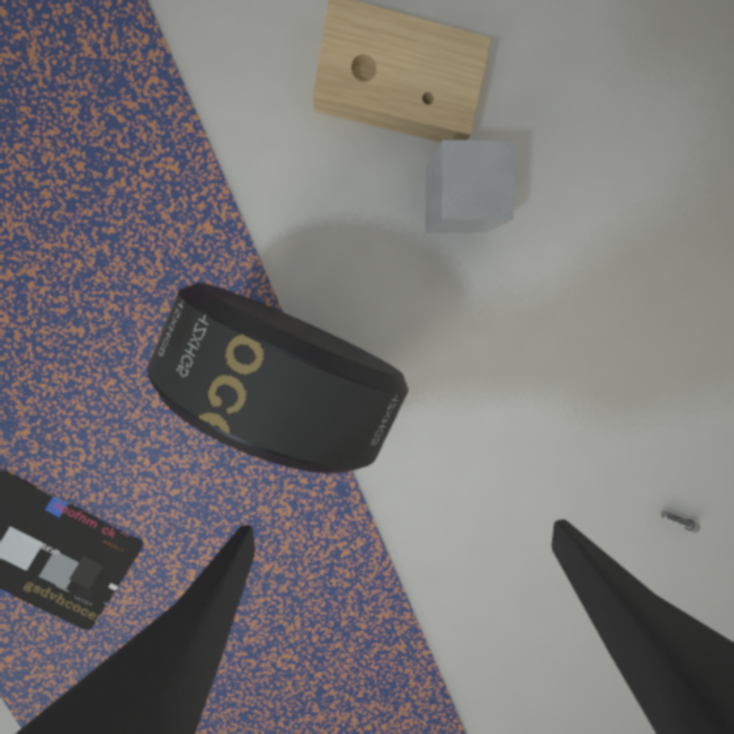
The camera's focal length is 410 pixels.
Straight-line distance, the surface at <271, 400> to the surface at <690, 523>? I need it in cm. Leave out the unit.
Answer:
23.5
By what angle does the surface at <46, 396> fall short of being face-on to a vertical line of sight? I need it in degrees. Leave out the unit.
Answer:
0
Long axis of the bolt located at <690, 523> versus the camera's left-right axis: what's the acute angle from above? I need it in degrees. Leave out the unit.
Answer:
23
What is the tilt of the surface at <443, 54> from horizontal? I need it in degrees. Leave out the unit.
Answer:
0
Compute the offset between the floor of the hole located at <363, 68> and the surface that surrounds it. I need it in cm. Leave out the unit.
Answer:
0.7
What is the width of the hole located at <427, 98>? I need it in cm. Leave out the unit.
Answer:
0.5
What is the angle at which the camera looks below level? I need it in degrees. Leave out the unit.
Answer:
81
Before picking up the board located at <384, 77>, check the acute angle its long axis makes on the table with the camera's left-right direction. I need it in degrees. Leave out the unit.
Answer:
11
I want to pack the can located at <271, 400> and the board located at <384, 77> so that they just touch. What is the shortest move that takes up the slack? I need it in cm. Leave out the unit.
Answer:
8.4
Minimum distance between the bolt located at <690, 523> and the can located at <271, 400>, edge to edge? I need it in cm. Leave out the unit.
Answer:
16.7
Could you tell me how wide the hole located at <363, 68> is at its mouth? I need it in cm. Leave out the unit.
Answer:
1.0
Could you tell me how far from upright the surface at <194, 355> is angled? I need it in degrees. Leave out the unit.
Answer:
56
